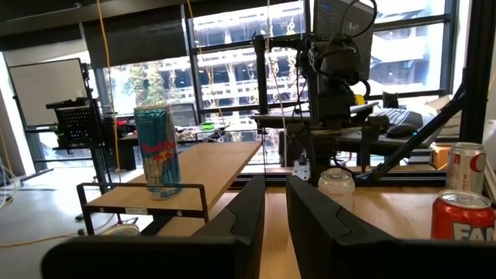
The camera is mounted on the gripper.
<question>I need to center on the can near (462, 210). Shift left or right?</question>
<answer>My answer: right.</answer>
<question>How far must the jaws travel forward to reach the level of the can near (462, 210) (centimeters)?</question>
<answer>Roughly 17.5 cm.</answer>
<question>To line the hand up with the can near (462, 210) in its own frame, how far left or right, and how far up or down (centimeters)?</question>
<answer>Go 26.3 cm to the right and 13.7 cm down.</answer>
